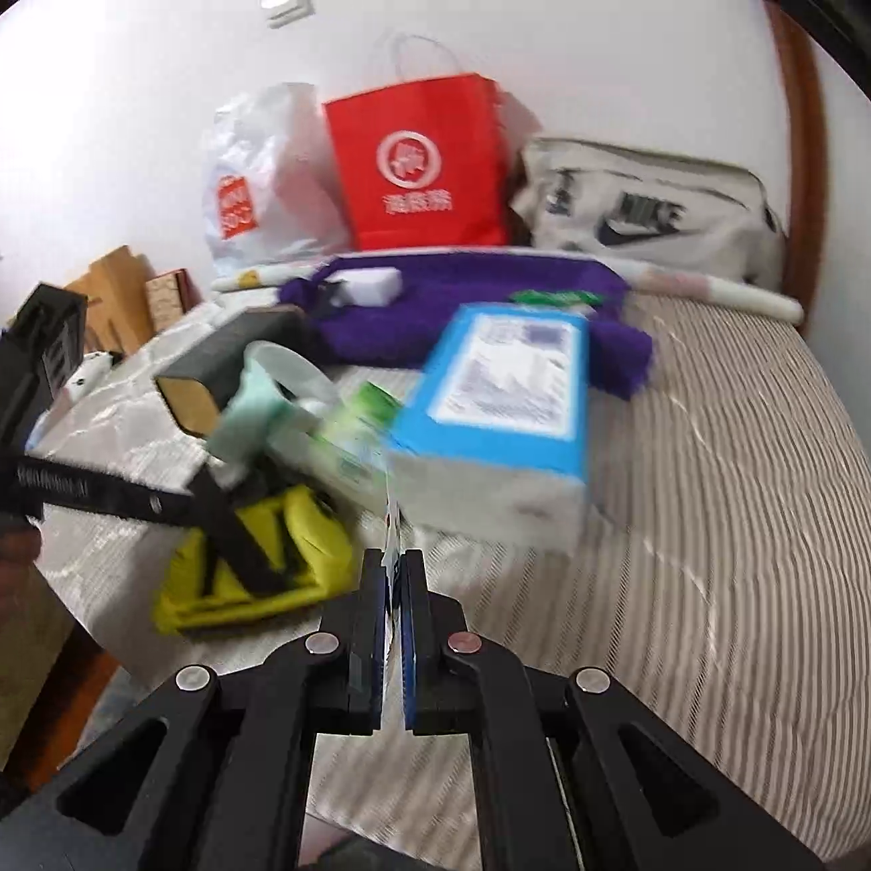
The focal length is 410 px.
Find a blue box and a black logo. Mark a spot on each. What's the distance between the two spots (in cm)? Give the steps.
Blue box: at (486, 451), depth ≈ 16.8 cm
Black logo: at (638, 219), depth ≈ 36.4 cm
Difference in the image plane ≈ 37.3 cm
Depth difference = 36.4 - 16.8 = 19.6 cm
Distance = sqrt(difference in the image plane^2 + depth difference^2) = sqrt(37.3^2 + 19.6^2) = 42.1 cm
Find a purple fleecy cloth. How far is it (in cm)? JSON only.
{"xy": [396, 337], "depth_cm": 32.2}
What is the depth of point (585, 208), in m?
0.40
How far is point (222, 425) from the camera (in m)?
0.25
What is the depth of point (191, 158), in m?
0.64
